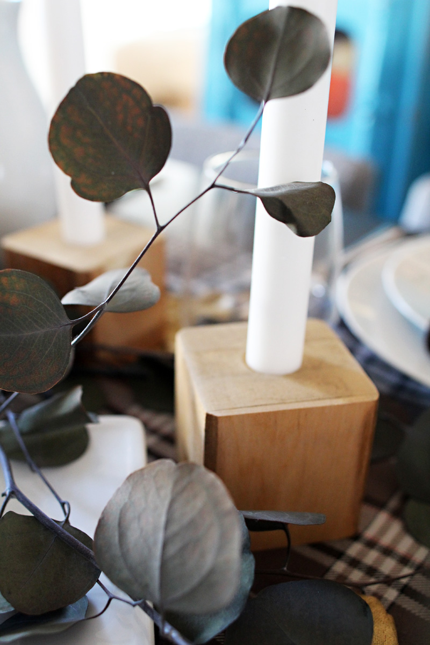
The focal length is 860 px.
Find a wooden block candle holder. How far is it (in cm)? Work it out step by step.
Location: (278, 426)
Edge pixels: (177, 335), (361, 500)
Span in pixels = √((361 − 177)² + (500 − 335)²) = 247 px
True span ≈ 11.0 cm
Depth = focal length × true span ÷ span in pixels = 860 × 11.0 ÷ 247 = 38.3 cm
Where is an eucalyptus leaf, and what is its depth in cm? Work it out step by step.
Location: (171, 539)
Edge pixels: (130, 476), (219, 609)
Span in pixels = √((219 − 130)² + (609 − 476)²) = 160 px
True span ≈ 5.0 cm
Depth = focal length × true span ÷ span in pixels = 860 × 5.0 ÷ 160 = 26.9 cm
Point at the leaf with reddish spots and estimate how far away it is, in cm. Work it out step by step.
Location: (109, 136)
Edge pixels: (100, 73), (116, 198)
Span in pixels = √((116 − 100)² + (198 − 73)²) = 126 px
True span ≈ 4.3 cm
Depth = focal length × true span ÷ span in pixels = 860 × 4.3 ÷ 126 = 29.3 cm
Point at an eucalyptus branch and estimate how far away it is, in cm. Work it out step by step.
Location: (160, 228)
Edge pixels: (71, 344), (265, 102)
Span in pixels = √((265 − 71)² + (344 − 102)²) = 310 px
True span ≈ 11.2 cm
Depth = focal length × true span ÷ span in pixels = 860 × 11.2 ÷ 310 = 31.1 cm
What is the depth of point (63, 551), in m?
0.32
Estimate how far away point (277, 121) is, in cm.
33.6
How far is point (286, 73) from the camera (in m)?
0.29
